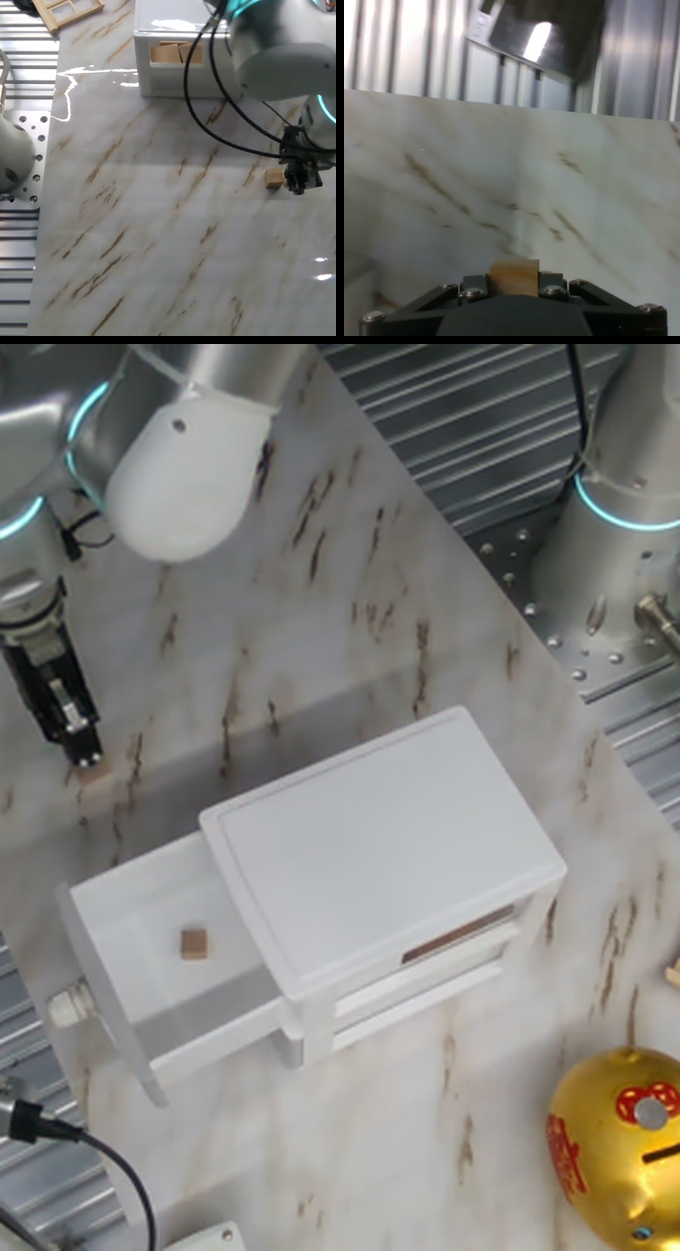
**Estimate depth: point [541, 98]. Answer in a sentence.**
In this image, the depth of point [541, 98] is roughly 0.451 metres.

**Looking at this photo, what's the depth of point [467, 25]? Answer in a sentence.**
From the viewpoint of this photo, point [467, 25] is 0.455 metres away.

**Report the depth value at point [568, 219]. Answer in a sentence.**
The camera sees point [568, 219] at a depth of 0.448 metres.

**Estimate depth: point [645, 240]. Answer in a sentence.**
The picture puts point [645, 240] at a depth of 0.442 metres.

**Give the depth of point [658, 202] relative to the camera. Answer in a sentence.**
Point [658, 202] has a depth from the camera of 0.439 metres.

**Compute the depth of point [664, 148] in camera coordinates. Answer in a sentence.**
The distance from the camera to point [664, 148] comes out to 0.437 metres.

**Please report the distance between the lens and point [589, 133]. Answer in a sentence.**
The estimated depth of point [589, 133] from the camera is 0.444 metres.

